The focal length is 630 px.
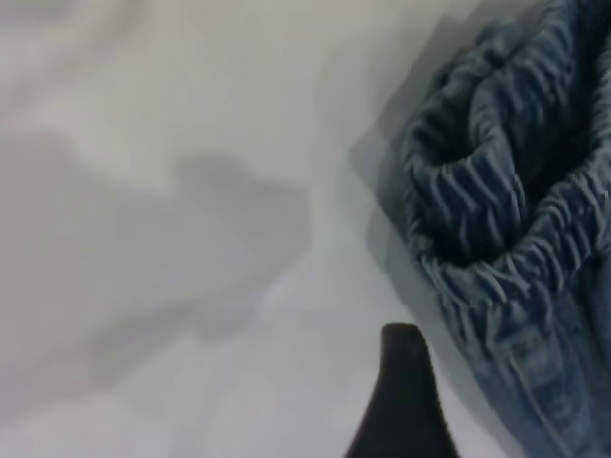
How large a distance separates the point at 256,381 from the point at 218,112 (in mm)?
92

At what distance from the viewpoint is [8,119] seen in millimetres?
163

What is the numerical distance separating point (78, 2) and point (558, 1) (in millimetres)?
159

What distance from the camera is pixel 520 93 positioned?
0.214 metres

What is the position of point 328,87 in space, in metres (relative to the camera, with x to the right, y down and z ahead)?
(0.008, -0.048, 0.212)

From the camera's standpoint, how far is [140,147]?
0.183m

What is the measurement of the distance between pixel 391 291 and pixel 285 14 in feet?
0.357

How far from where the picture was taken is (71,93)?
0.171m

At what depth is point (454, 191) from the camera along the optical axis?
193mm

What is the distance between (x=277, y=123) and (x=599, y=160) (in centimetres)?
10.7

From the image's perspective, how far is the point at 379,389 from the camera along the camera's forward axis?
0.100m

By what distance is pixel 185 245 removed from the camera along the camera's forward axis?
0.195 m

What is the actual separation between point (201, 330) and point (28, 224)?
0.203ft

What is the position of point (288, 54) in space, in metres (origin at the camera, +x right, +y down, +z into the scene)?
(-0.005, -0.056, 0.202)

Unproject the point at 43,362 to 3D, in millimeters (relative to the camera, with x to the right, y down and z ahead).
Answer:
(-73, 37, 179)

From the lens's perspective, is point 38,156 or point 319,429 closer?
point 38,156

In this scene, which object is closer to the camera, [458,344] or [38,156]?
[38,156]

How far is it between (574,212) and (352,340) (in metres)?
0.091

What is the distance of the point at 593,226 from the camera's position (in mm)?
219

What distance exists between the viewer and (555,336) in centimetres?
23.3
